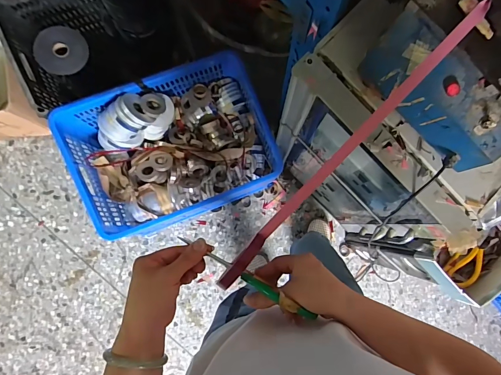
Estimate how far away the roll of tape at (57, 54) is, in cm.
99.9
